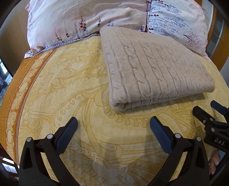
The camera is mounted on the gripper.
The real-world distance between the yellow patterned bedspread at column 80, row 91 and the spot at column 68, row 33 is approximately 24.6 cm.
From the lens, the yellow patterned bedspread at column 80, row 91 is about 14.1 cm away.
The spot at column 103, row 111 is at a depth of 12.2 cm.
